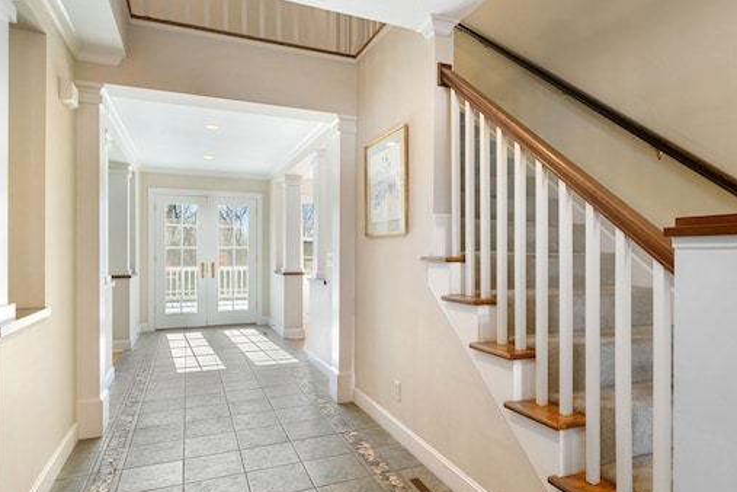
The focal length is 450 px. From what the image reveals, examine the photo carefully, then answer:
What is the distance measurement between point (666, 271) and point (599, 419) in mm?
567

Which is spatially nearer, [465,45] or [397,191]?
[397,191]

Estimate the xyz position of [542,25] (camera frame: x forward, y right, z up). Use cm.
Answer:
(296, 118, 149)

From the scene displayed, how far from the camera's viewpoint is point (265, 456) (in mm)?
2614

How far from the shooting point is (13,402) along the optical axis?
1875mm

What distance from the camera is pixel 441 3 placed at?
217 centimetres

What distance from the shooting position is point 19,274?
2267 millimetres

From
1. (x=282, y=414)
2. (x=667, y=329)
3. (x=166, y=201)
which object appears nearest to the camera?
(x=667, y=329)

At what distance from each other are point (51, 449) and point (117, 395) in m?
1.41

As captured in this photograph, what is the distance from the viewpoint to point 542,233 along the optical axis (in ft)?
5.38

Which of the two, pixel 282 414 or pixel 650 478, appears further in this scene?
pixel 282 414

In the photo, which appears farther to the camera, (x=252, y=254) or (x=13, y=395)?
(x=252, y=254)

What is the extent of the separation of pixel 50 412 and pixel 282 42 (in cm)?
257

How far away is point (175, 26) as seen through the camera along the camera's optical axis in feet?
9.49

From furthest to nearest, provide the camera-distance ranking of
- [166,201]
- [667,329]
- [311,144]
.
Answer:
[166,201] > [311,144] > [667,329]

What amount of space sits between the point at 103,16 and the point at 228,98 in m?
0.82

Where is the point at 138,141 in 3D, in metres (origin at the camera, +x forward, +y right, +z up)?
(5.11, -2.54, 1.16)

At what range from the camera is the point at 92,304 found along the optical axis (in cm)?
287

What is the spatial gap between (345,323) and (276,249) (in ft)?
12.3

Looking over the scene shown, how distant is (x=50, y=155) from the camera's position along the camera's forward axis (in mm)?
2352

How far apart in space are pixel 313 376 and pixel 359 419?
4.00 feet

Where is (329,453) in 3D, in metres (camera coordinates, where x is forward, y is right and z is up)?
(2.63, -0.22, -1.20)

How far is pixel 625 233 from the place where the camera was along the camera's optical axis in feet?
4.24
